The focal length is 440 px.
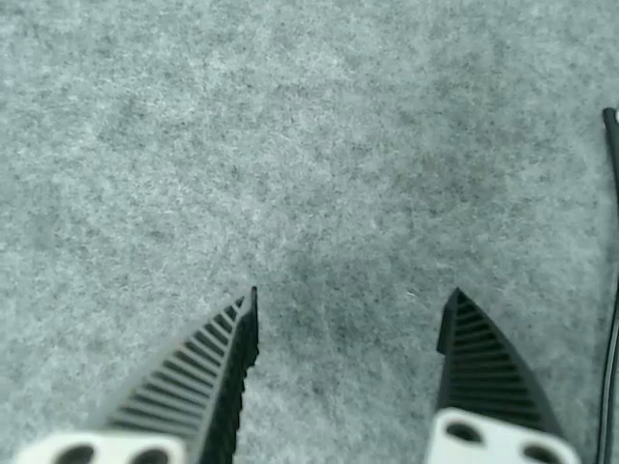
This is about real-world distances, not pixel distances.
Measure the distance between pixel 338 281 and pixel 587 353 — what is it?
0.305 feet

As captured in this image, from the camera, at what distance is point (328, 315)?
15.2 cm

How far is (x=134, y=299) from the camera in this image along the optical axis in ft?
0.486

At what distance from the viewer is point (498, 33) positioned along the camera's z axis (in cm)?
16.6

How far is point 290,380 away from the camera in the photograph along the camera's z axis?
0.488ft

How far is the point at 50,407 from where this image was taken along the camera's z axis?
0.143 metres

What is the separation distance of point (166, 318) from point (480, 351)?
10.0 centimetres

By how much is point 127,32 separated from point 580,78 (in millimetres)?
169

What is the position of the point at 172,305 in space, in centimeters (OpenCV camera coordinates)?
(-4.6, 2.5, 14.9)

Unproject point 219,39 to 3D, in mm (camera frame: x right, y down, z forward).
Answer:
(-32, -70, 158)

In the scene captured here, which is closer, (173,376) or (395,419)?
(173,376)

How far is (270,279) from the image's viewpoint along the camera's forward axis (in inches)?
5.96

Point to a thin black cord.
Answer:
[608,379]

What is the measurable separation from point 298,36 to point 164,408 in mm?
133

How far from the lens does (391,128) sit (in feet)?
0.523

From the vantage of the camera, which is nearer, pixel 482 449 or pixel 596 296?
pixel 482 449

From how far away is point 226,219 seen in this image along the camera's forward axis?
0.499ft
